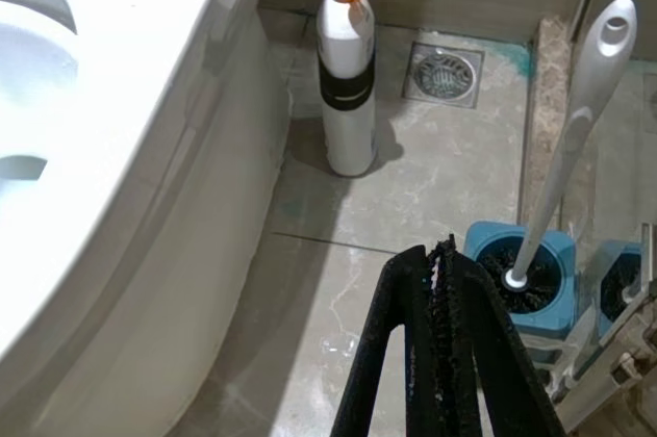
**the depth at the floor drain at (443, 69)? Reply in plain English.**
The depth is 0.900 m.

**need width of the floor drain at (443, 69)
Reply in plain English.**
About 0.092 m across.

